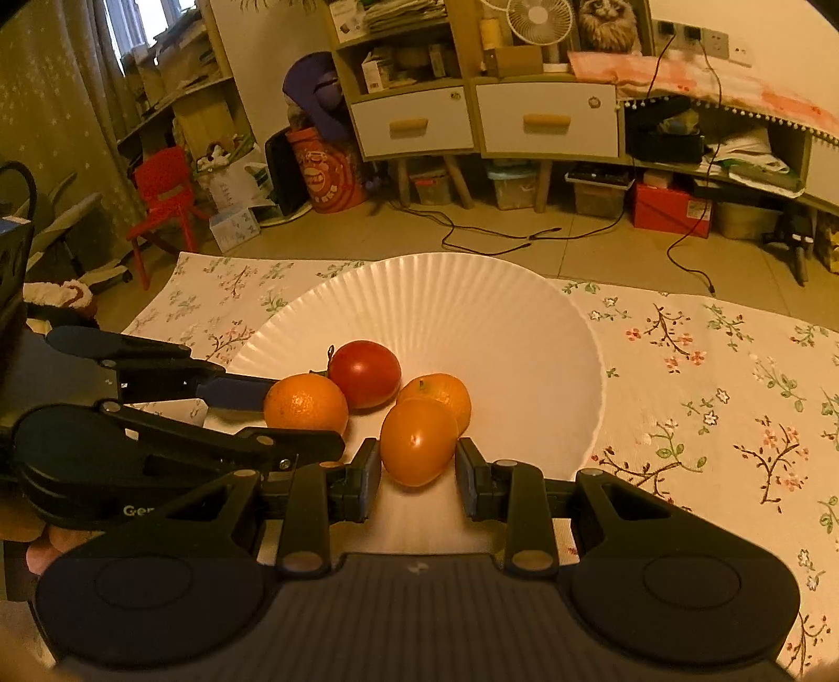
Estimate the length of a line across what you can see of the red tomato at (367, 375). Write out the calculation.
Actual span ≈ 3.9 cm
Opposite edges: (346, 344), (386, 402)
Span in pixels = √((386 − 346)² + (402 − 344)²) = 70 px
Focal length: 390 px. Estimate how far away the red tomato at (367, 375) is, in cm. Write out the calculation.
Depth = focal length × actual span / span in pixels = 390 × 3.9 / 70 = 21.7 cm
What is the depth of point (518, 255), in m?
0.924
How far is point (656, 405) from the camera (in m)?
0.183
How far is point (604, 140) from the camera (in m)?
0.787
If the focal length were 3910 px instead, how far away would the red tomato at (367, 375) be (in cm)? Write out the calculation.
Depth = focal length × actual span / span in pixels = 3910 × 3.9 / 70 = 217.8 cm
